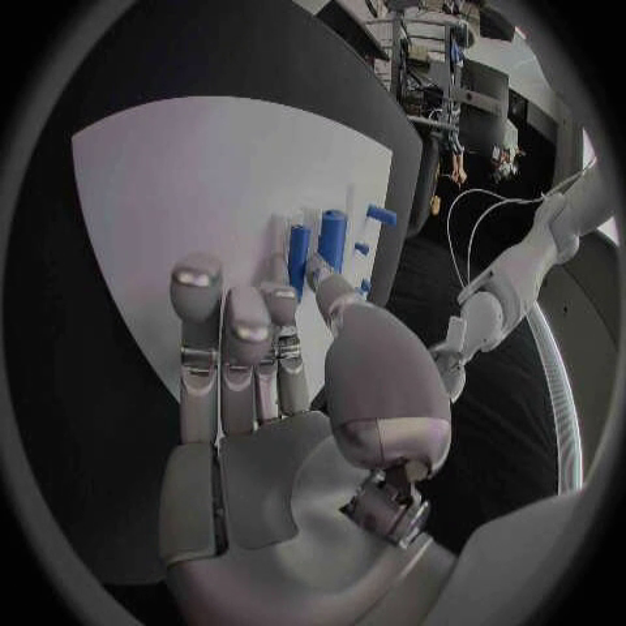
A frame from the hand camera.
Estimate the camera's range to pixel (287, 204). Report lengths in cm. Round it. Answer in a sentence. The depth is 13 cm.
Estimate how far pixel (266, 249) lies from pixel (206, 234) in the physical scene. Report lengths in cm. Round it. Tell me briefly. 5 cm
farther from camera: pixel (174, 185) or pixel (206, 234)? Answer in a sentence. That would be pixel (206, 234).
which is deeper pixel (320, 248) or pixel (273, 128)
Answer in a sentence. I'd go with pixel (320, 248).
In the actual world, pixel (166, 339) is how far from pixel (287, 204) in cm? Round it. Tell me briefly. Around 12 cm.
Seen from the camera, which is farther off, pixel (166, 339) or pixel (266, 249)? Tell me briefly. Looks like pixel (266, 249).
